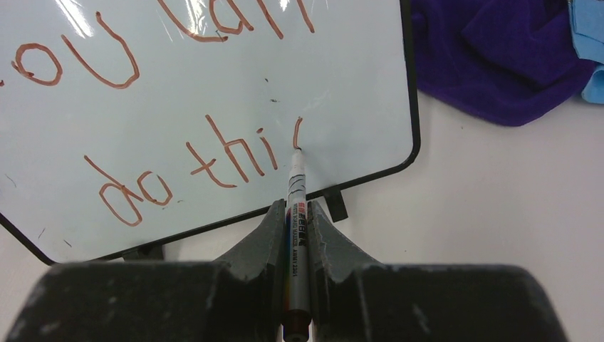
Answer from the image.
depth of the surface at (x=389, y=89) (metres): 0.211
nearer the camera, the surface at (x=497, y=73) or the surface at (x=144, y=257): surface at (x=144, y=257)
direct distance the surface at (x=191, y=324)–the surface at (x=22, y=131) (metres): 0.214
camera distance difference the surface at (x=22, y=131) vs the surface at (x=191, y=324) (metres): 0.146
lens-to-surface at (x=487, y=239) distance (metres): 0.248
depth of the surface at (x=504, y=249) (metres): 0.244
